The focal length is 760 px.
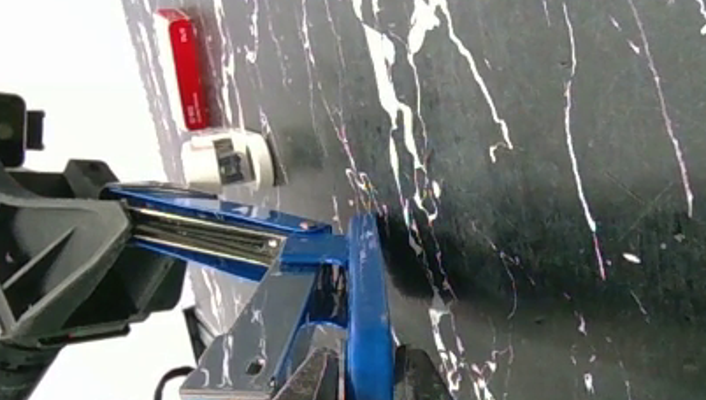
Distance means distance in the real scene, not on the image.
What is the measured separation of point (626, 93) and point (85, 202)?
266mm

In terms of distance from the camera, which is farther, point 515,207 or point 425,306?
point 425,306

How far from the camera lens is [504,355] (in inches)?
7.79

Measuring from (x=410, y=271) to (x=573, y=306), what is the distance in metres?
0.086

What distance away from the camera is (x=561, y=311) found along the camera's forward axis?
169 millimetres

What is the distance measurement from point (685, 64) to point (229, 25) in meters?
0.302

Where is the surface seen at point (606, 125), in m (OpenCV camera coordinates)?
(0.048, -0.014, 0.142)

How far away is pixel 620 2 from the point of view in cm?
13.3

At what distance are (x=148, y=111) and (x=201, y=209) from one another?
52.3 centimetres

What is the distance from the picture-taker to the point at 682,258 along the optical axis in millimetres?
130

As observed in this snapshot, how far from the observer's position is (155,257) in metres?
0.379

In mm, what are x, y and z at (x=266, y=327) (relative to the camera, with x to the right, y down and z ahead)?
(-25, 38, 222)

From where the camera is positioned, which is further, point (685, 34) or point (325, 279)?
point (325, 279)

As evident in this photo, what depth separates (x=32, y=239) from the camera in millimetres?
356

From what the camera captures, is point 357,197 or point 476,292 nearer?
point 476,292

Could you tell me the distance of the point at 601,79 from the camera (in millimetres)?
141

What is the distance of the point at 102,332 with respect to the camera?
1.268ft
